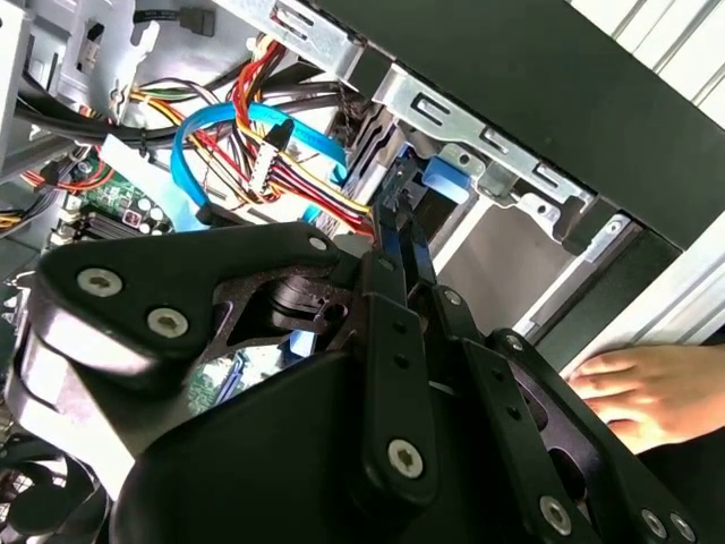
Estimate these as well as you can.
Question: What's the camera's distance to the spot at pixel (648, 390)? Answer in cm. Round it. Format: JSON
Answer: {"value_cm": 39}

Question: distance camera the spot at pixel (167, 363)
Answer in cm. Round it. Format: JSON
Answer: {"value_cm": 7}

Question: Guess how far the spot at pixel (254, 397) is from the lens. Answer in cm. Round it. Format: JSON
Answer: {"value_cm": 7}

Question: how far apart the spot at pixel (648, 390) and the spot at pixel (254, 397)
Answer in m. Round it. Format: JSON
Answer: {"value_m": 0.42}

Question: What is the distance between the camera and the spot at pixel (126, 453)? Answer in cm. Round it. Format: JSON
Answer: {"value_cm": 6}

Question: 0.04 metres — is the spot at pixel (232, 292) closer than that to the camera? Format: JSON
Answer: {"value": false}

